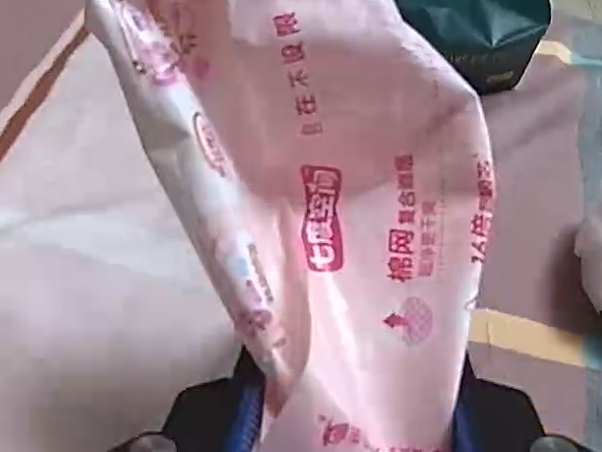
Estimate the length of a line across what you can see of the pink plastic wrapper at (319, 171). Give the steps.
Real span ≈ 5.4 cm
Edge pixels: (181, 225), (483, 108)
Apparent span = √((483 - 181)² + (225 - 108)²) = 324 px
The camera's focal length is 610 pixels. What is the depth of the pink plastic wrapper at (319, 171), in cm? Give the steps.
Depth = focal length · real span / apparent span = 610 · 5.4 / 324 = 10.2 cm
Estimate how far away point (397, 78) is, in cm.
10.1
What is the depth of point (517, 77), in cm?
29.1
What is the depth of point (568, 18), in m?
0.379
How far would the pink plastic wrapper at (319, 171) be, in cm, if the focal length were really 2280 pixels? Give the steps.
Depth = focal length · real span / apparent span = 2280 · 5.4 / 324 = 38.0 cm
